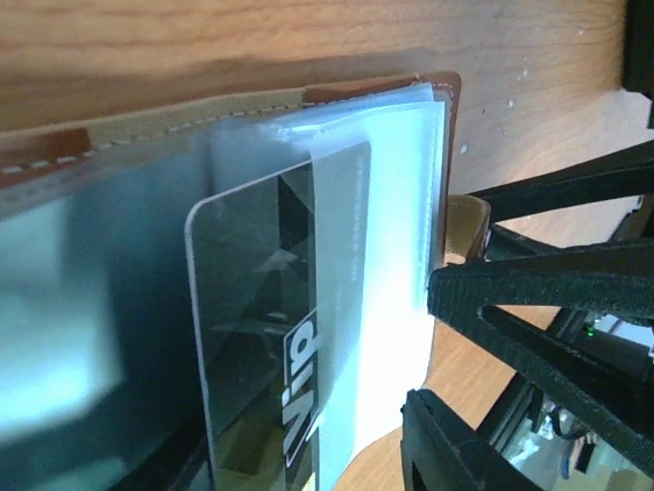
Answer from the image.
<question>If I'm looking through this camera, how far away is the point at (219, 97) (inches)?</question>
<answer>It's 3.1 in away.</answer>
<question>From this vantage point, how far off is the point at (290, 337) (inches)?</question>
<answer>Looks like 3.2 in.</answer>
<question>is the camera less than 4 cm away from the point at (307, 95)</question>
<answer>no</answer>
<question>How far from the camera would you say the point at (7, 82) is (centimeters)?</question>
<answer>Approximately 5.5 cm.</answer>
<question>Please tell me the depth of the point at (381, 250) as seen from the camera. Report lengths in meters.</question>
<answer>Roughly 0.107 m from the viewpoint.</answer>
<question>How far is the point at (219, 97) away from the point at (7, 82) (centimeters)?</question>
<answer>Approximately 3.2 cm.</answer>
